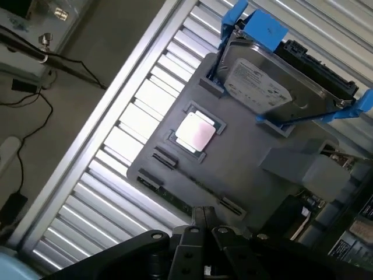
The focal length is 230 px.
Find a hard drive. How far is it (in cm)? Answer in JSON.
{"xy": [259, 88], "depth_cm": 22.1}
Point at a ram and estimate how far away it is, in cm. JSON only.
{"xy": [174, 196], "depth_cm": 31.1}
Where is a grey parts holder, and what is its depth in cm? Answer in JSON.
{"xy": [251, 146], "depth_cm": 30.9}
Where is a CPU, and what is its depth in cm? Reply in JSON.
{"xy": [196, 131], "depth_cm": 29.8}
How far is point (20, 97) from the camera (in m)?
1.19
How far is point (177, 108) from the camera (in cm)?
31.1
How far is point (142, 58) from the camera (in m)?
0.32
